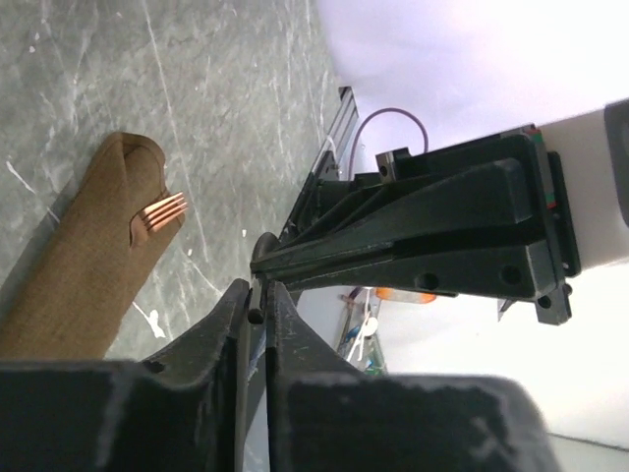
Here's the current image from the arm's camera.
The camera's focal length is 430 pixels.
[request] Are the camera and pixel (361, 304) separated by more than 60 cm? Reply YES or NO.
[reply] YES
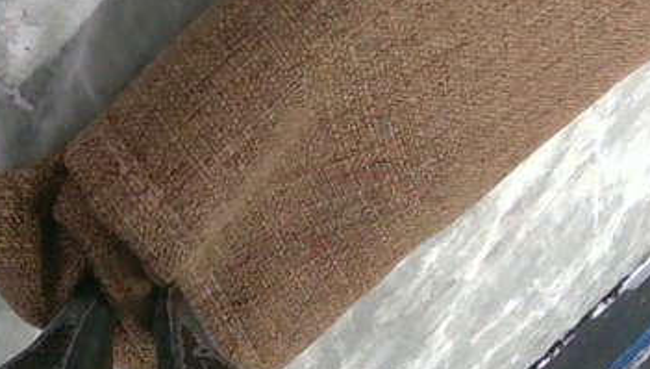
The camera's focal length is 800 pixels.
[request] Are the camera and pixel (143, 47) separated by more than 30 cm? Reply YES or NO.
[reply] NO
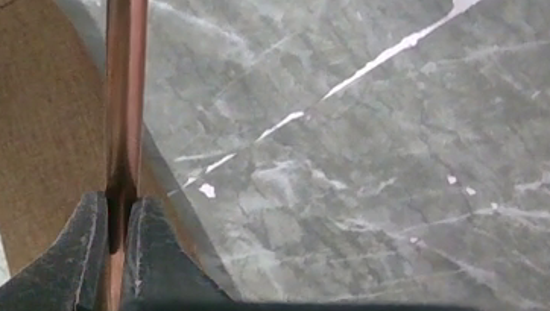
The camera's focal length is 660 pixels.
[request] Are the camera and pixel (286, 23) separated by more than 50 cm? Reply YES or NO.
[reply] NO
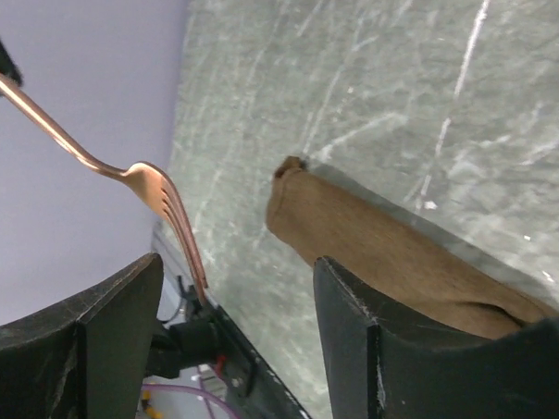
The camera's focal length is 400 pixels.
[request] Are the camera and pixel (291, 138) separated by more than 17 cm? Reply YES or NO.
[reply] YES
